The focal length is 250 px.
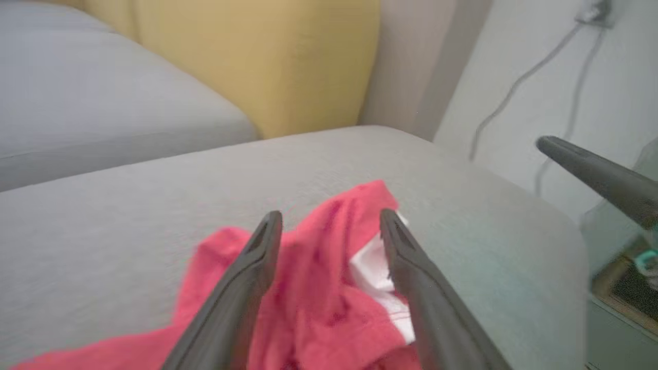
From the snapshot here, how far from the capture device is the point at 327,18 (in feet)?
1.715

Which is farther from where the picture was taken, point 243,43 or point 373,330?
point 243,43

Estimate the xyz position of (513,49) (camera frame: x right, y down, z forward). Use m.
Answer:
(0.496, -0.397, 0.653)

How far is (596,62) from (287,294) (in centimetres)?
85.0

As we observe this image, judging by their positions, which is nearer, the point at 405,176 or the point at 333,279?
the point at 333,279

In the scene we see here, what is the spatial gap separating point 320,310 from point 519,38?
0.862 m

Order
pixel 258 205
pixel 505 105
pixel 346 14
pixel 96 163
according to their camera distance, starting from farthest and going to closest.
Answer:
pixel 505 105 → pixel 346 14 → pixel 96 163 → pixel 258 205

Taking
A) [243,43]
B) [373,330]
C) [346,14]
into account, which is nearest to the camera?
[373,330]

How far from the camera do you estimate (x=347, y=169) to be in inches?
14.90

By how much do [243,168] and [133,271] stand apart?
17.8 centimetres

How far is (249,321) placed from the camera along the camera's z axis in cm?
7.0

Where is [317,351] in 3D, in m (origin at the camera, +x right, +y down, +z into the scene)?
(-0.006, 0.077, 0.124)

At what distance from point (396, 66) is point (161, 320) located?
0.764m

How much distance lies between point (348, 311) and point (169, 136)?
48.9 cm

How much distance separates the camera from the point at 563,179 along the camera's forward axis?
648mm

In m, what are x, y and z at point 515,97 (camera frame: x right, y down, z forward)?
(0.516, -0.274, 0.678)

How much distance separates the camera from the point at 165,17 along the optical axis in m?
0.901

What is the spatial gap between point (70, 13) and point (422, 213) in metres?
2.268

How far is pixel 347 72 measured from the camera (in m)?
0.632

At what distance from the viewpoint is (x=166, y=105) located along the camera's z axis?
0.504 metres

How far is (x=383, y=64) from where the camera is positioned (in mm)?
722

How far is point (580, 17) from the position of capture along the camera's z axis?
54.3 cm

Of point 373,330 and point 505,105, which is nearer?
point 373,330
